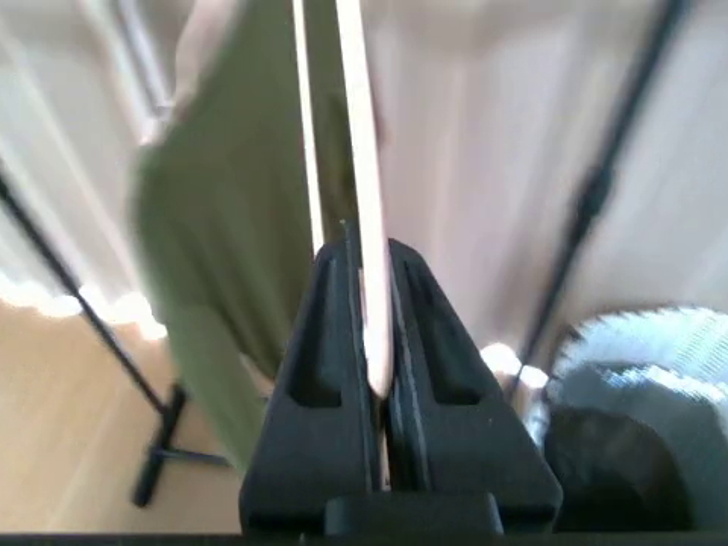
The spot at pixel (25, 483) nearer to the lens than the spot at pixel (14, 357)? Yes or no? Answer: Yes.
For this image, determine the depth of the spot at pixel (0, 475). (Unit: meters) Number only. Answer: 1.069
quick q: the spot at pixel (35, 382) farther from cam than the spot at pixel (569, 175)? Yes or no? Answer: Yes.
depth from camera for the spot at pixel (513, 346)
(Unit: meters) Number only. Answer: 1.292
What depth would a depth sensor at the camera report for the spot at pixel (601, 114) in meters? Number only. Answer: 0.774
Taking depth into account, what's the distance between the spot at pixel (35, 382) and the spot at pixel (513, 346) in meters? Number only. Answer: 1.224
